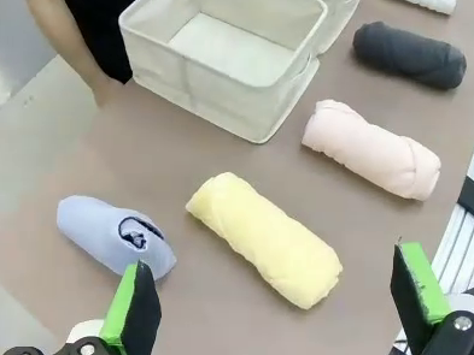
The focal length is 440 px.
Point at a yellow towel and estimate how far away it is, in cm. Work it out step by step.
Position in the image: (292, 258)
Endpoints: (203, 183), (329, 290)
Apparent size = sqrt((329 - 203)**2 + (290 - 183)**2) = 165 px
Actual size ~ 21.9 cm
Depth = focal length * actual size / apparent size = 440 * 21.9 / 165 = 58.4 cm
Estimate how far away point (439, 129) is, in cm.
70.7
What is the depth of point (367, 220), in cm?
62.8
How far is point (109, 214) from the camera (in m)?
0.505
